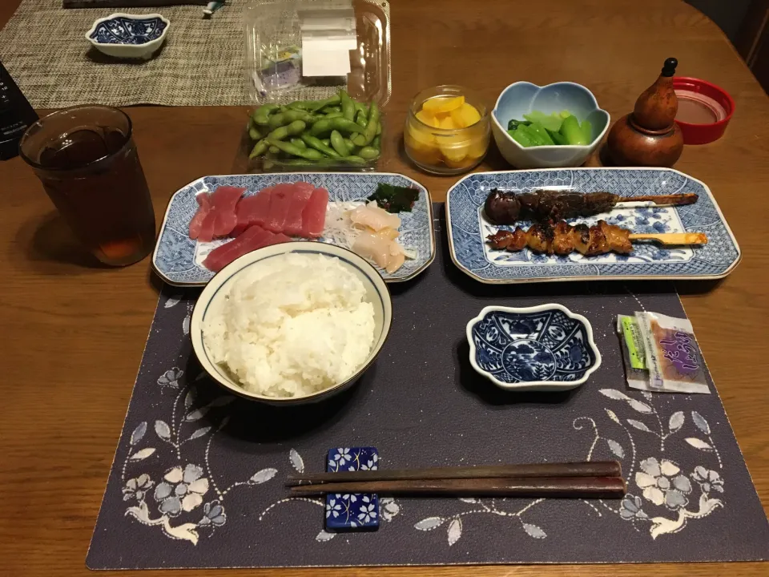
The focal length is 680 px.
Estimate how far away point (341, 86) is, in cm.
75.9
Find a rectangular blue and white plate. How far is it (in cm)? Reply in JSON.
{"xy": [593, 267], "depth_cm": 55.3}
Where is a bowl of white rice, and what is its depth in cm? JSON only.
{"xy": [291, 323], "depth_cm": 46.9}
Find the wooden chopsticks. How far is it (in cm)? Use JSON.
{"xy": [477, 480], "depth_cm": 43.6}
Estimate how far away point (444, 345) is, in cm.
51.5
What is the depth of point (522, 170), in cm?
63.2
